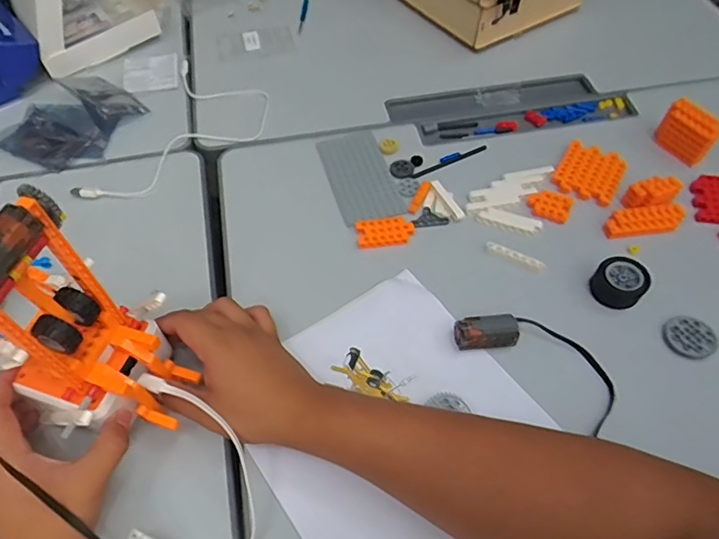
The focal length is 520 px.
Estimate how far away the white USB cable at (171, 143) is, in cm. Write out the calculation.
Edges: (187, 60), (72, 195)
True span ≈ 20.3 cm
Apparent span = sqrt((187 - 72)^2 + (195 - 60)^2) = 177 px
Distance = focal length * true span / apparent span = 520 * 20.3 / 177 = 59.6 cm
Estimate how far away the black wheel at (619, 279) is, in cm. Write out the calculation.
Edges: (588, 282), (651, 282)
True span ≈ 5.6 cm
Apparent span = 651 - 588 = 63 px
Distance = focal length * true span / apparent span = 520 * 5.6 / 63 = 46.2 cm
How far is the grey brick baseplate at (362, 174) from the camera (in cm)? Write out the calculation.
Edges: (347, 133), (379, 218)
True span ≈ 9.5 cm
Apparent span = sqrt((379 - 347)^2 + (218 - 133)^2) = 91 px
Distance = focal length * true span / apparent span = 520 * 9.5 / 91 = 54.3 cm
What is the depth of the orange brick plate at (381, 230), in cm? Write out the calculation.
Edges: (357, 236), (415, 229)
True span ≈ 5.7 cm
Apparent span = sqrt((415 - 357)^2 + (236 - 229)^2) = 58 px
Distance = focal length * true span / apparent span = 520 * 5.7 / 58 = 51.1 cm
